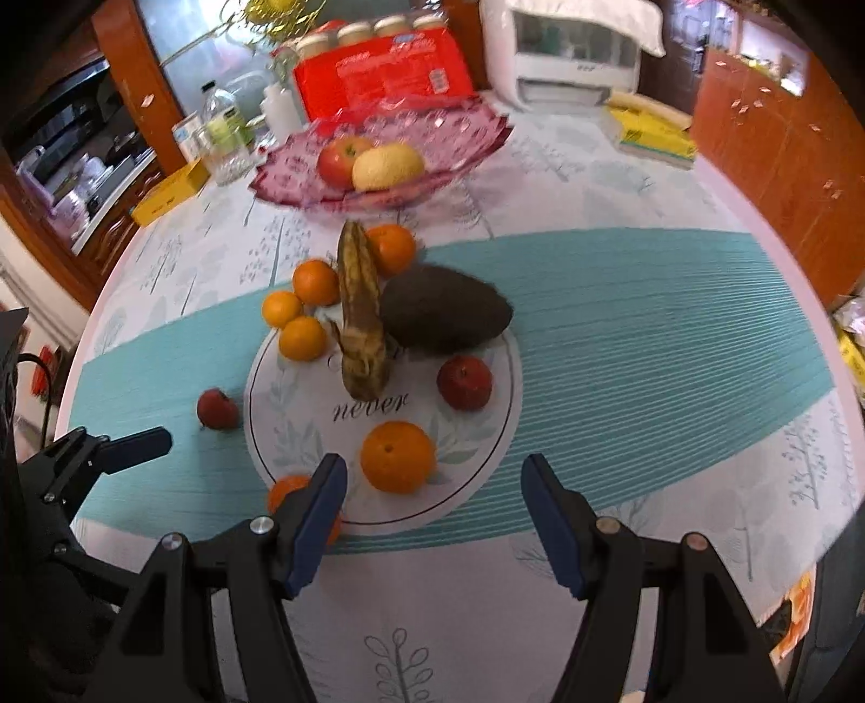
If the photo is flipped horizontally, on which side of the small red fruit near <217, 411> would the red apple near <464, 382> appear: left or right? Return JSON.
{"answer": "left"}
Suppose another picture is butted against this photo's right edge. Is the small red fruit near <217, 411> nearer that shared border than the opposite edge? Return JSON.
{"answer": "no"}
